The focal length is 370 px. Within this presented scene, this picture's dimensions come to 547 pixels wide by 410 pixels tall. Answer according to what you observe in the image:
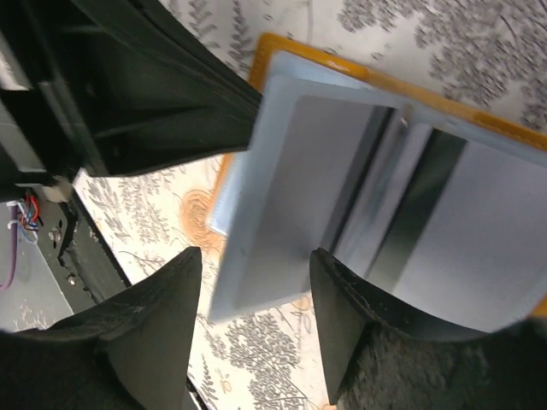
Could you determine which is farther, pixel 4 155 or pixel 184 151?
pixel 4 155

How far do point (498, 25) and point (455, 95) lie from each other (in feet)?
0.08

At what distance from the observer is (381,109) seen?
13.4 centimetres

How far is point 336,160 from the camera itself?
130mm

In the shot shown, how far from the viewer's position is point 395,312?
81 mm

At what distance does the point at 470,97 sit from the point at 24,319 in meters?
0.60

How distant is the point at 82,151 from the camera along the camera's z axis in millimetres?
144

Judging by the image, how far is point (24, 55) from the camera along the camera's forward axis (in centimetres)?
10.8

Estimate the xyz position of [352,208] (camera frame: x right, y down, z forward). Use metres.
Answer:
(0.032, 0.002, 0.154)

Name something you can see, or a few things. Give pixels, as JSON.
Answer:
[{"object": "lifted leaf", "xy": [292, 188]}]

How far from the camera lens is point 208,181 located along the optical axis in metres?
0.22

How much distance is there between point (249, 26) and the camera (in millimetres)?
179

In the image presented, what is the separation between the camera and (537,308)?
0.13 meters

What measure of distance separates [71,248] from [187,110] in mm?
279

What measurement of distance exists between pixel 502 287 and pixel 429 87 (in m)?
0.08

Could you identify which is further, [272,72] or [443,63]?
[272,72]

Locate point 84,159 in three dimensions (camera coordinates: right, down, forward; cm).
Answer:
(-7.7, -1.9, 14.7)

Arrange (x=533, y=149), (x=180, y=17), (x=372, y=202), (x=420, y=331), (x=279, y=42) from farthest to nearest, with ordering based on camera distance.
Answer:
(x=180, y=17), (x=279, y=42), (x=372, y=202), (x=533, y=149), (x=420, y=331)
